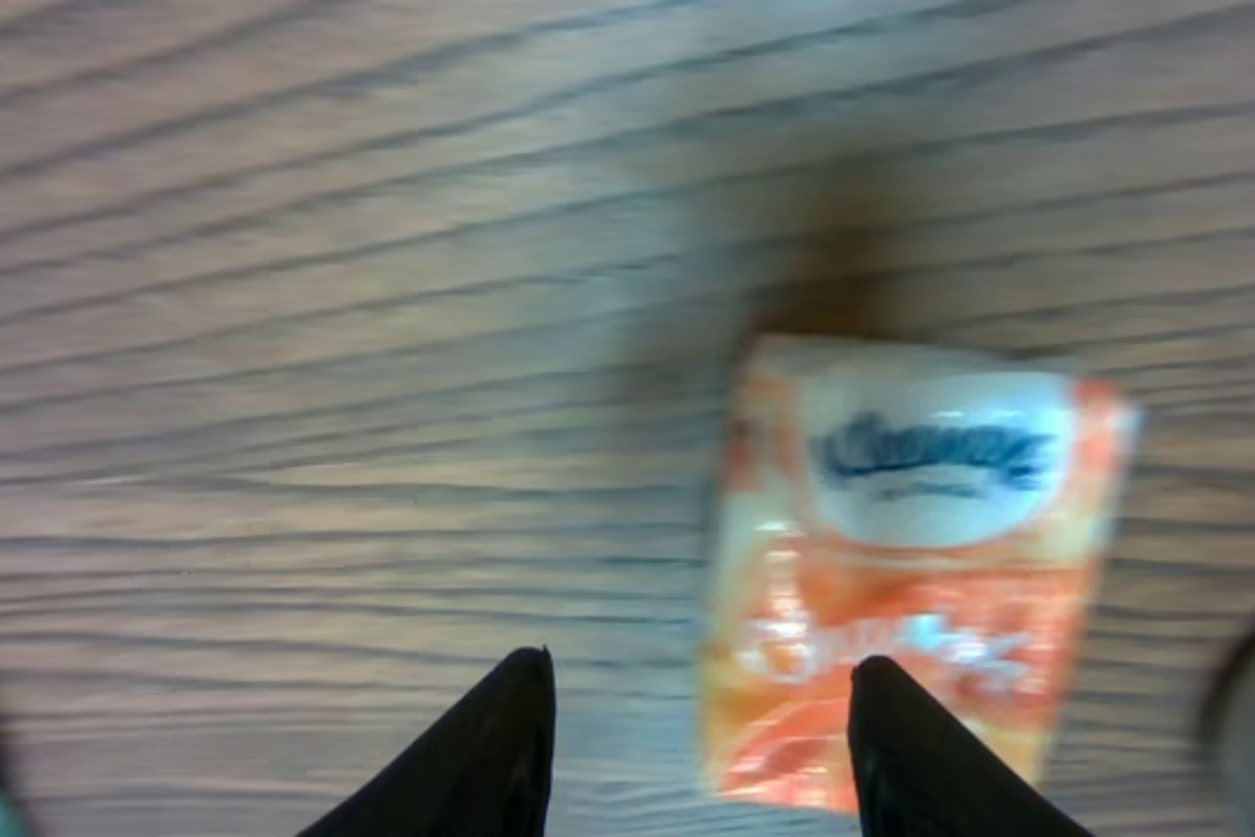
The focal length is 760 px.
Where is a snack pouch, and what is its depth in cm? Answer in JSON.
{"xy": [926, 461], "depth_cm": 11.7}
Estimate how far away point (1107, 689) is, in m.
0.14
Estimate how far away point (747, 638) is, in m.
0.13
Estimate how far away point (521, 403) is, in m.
0.13
